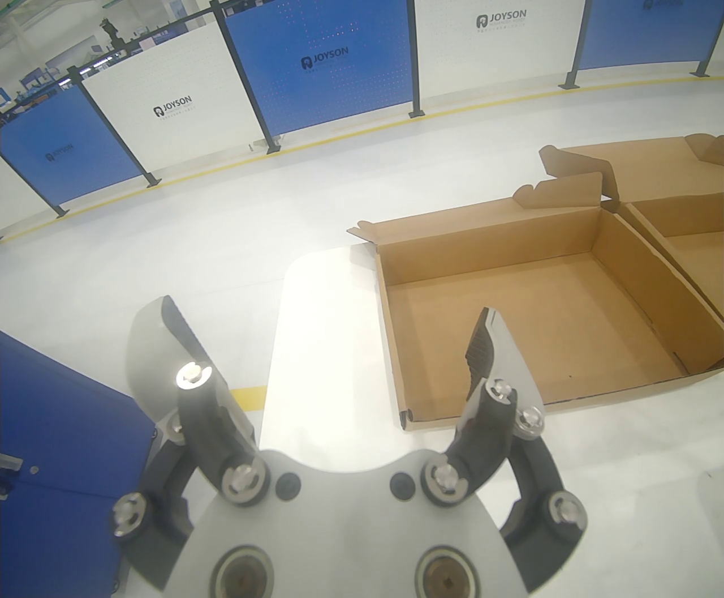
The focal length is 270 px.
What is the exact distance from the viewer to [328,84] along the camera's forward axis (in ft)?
8.001

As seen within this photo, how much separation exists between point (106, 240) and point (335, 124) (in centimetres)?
249.6

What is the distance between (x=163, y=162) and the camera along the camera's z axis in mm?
2940

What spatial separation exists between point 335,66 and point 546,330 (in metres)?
2.934

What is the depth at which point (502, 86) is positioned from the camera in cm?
251.8

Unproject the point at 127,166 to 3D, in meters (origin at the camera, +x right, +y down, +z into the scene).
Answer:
(-2.530, -1.507, 2.928)

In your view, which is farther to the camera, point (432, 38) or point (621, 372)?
point (432, 38)

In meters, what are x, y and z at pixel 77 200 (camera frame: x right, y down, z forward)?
(-3.538, -1.288, 3.278)

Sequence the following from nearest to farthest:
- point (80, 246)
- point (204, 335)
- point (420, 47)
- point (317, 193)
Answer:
point (204, 335), point (317, 193), point (420, 47), point (80, 246)

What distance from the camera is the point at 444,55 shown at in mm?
2286

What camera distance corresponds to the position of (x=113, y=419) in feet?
3.034

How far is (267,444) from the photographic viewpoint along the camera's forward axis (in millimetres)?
309

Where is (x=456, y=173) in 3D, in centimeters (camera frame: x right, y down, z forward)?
(73.5, -86.8, 184.4)

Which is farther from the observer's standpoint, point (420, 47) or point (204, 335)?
point (420, 47)

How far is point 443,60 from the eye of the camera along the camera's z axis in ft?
7.617

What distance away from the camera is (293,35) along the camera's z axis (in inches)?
83.92

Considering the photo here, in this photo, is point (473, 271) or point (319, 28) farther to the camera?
point (319, 28)

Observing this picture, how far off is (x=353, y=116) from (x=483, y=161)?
1.522 metres

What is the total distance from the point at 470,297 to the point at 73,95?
3.918 metres

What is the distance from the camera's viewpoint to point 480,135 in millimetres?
2124

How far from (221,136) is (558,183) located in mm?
3300

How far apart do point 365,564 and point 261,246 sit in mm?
1879

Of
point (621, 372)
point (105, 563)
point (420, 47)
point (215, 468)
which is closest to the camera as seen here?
point (215, 468)
